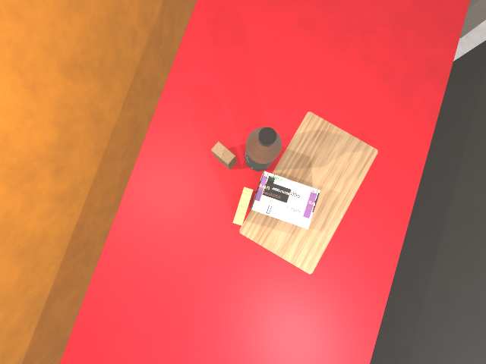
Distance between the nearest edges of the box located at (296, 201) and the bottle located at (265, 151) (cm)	0.7
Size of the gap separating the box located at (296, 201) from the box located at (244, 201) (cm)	1.2
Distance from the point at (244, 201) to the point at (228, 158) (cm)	10.9
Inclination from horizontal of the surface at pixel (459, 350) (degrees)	90
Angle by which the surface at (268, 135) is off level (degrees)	0
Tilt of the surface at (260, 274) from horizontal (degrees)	0
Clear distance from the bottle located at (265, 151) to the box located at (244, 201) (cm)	5.4
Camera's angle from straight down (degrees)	5
